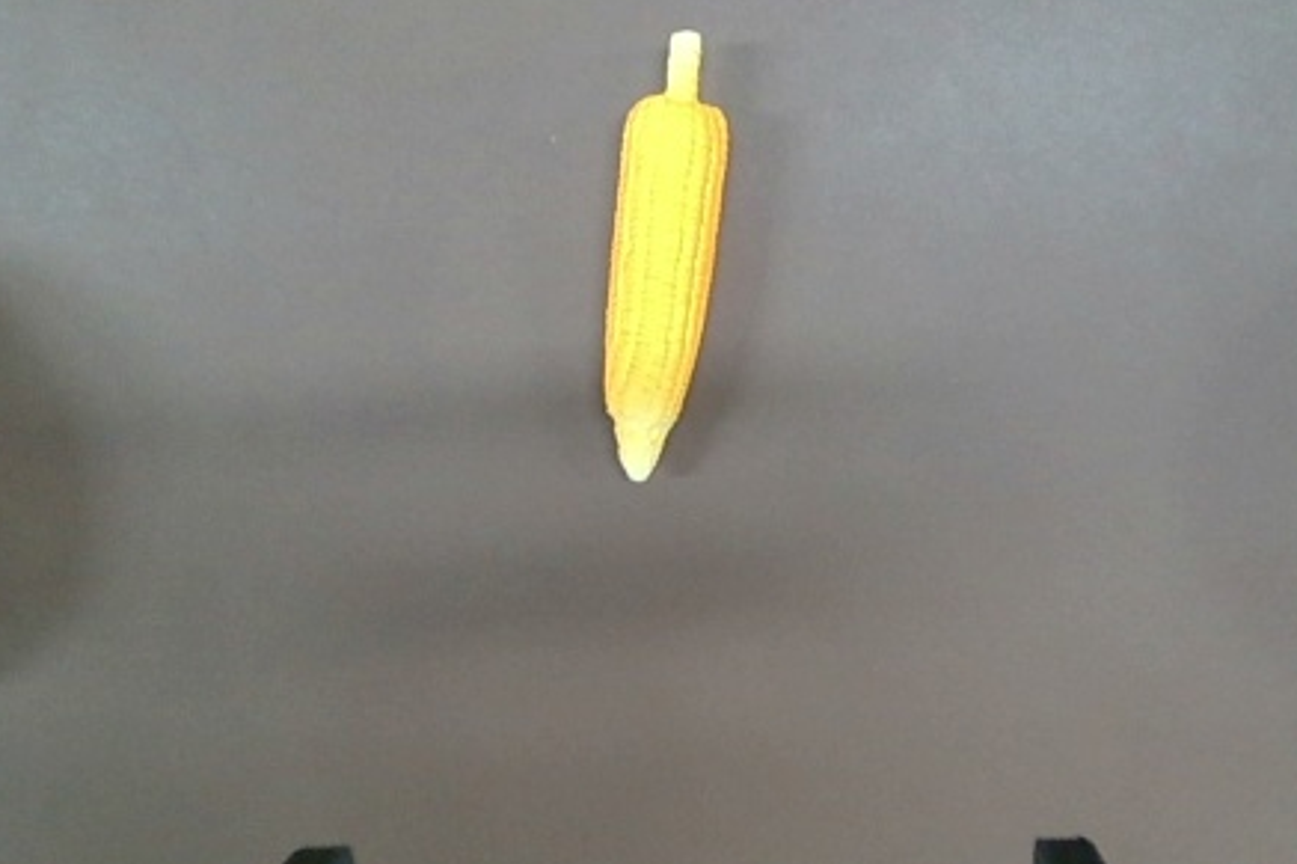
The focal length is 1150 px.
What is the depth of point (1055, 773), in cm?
60.3
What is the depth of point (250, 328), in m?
0.59
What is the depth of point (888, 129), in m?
0.55
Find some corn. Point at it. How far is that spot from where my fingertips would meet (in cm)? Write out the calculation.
Where the fingertips would meet: at (700, 856), depth ≈ 16.4 cm
Corn: at (672, 135), depth ≈ 51.6 cm
Forward = object depth - fingertip depth = 51.6 - 16.4 = 35.2 cm
Right of the fingertips ≈ -3.6 cm
Down from the fingertips ≈ -19.6 cm
Distance = sqrt(forward^2 + right^2 + down^2) = sqrt(35.2^2 + (-3.6)^2 + (-19.6)^2) = 40.4 cm
